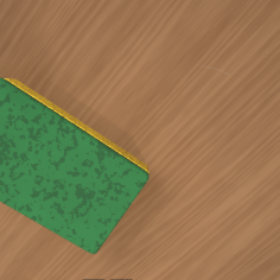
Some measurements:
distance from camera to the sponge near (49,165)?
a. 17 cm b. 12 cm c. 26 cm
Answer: a.
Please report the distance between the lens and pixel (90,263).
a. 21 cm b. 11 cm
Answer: a.
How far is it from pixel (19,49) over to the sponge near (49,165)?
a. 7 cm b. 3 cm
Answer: a.
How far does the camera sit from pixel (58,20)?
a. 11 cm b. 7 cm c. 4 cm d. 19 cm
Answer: d.
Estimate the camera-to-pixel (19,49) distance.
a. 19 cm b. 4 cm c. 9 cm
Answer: a.
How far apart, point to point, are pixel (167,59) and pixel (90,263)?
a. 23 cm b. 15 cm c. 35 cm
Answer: b.
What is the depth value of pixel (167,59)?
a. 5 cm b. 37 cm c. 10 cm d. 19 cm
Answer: d.
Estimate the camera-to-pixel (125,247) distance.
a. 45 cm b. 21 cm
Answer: b.
